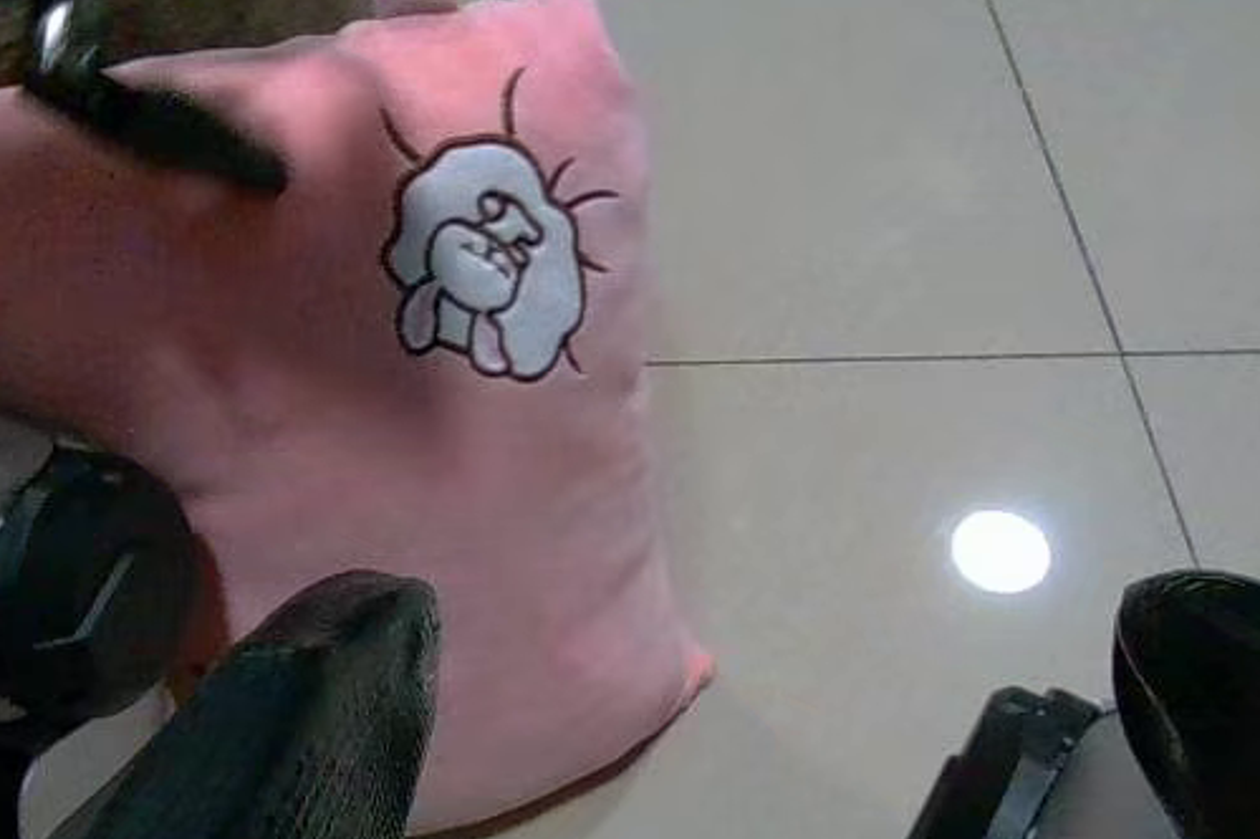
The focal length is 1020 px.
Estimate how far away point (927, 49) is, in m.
0.943
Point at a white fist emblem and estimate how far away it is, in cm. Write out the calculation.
Location: (486, 256)
Edges: (464, 357), (522, 144)
Apparent size = √((522 − 464)² + (357 − 144)²) = 221 px
True size ≈ 7.4 cm
Distance = focal length × true size ÷ apparent size = 1020 × 7.4 ÷ 221 = 34.2 cm
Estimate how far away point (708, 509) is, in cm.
64.9
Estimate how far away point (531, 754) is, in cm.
46.1
